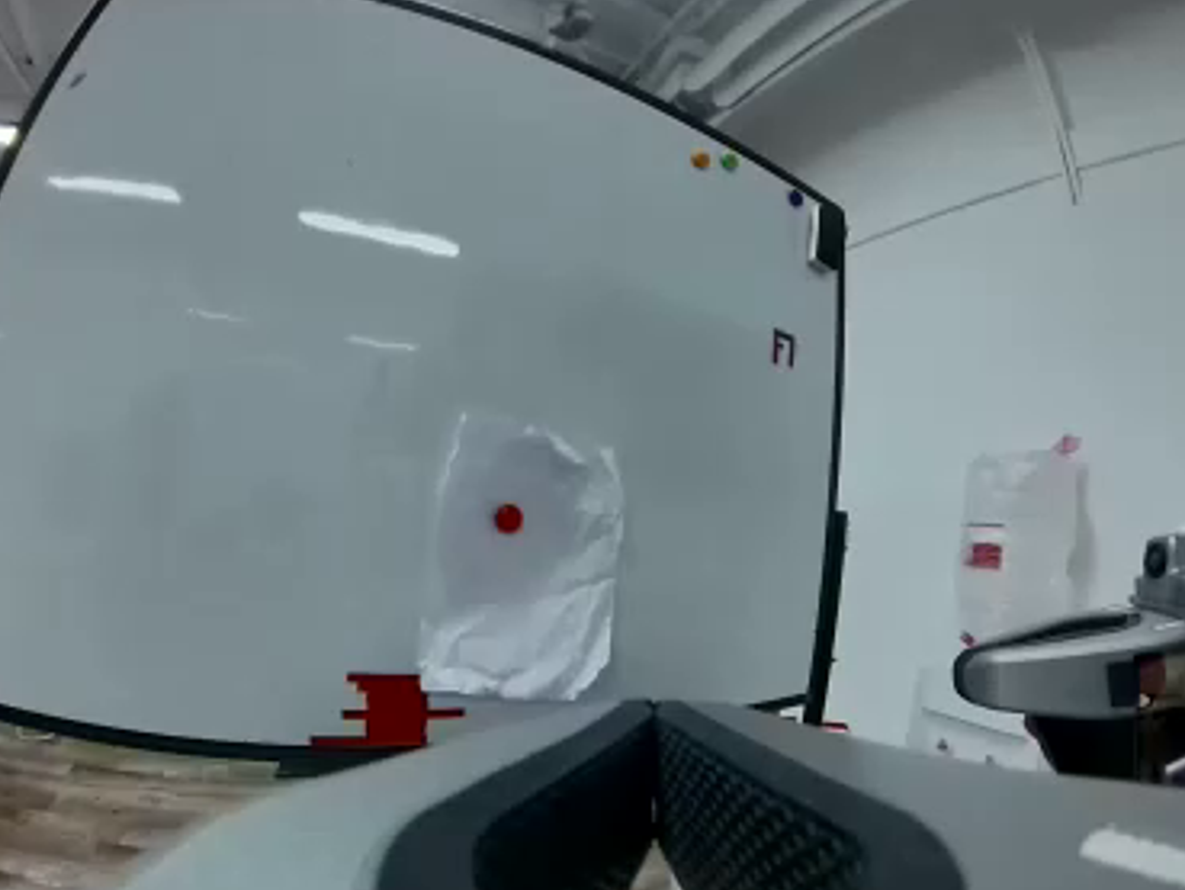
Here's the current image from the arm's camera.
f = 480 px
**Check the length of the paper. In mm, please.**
299 millimeters

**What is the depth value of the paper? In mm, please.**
528 millimeters

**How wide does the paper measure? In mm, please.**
208 millimeters

